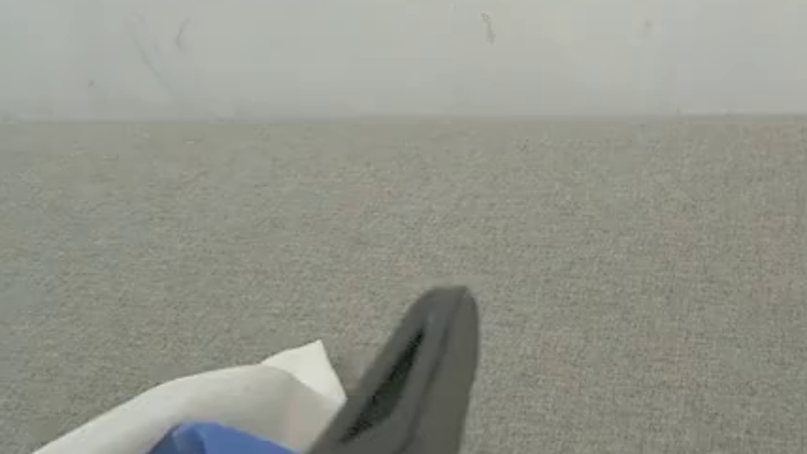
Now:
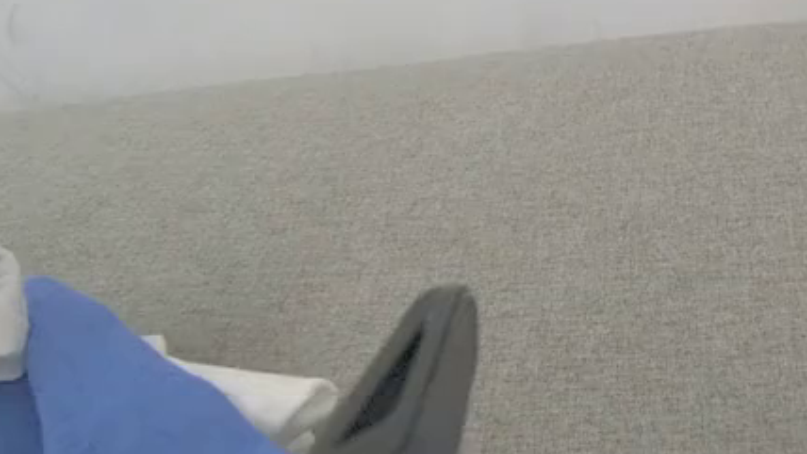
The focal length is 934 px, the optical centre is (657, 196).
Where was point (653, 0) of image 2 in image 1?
[785, 76]
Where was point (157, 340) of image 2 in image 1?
[327, 364]
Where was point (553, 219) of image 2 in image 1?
[705, 294]
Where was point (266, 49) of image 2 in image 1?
[411, 84]
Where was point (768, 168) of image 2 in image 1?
out of view
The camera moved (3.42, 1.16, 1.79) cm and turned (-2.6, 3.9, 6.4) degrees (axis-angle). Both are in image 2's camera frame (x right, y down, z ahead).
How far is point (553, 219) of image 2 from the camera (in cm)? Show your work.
Match in image 1: (705, 294)
Lens distortion: small
Without the rotation = (705, 294) rotated by (2.6, -3.9, -6.4) degrees = (650, 249)
Parallax in x = 650 - 553 = 97 px
Pixels from centre = 650 - 657 = -7 px
Depth = (focal length * move right - pixels from centre * move ahead) / parallax = (934 * 3.42 - (-7) * 1.79) / 97 = (3194.28 - (-12.53)) / 97 = 3206.81 / 97 = 33.1 cm
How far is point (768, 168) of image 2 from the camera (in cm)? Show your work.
Match in image 1: out of view, so can't triangulate
Estimated depth ≈ 34.0 cm
